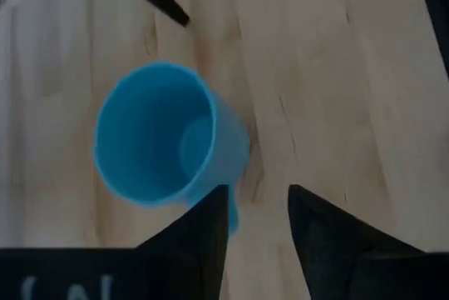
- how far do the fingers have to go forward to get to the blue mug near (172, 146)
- approx. 0.131 metres
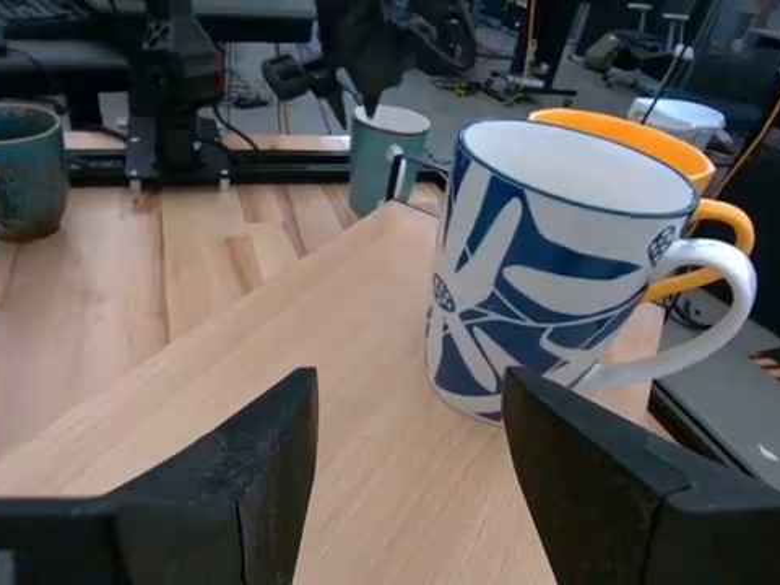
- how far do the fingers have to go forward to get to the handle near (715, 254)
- approx. 0.065 metres
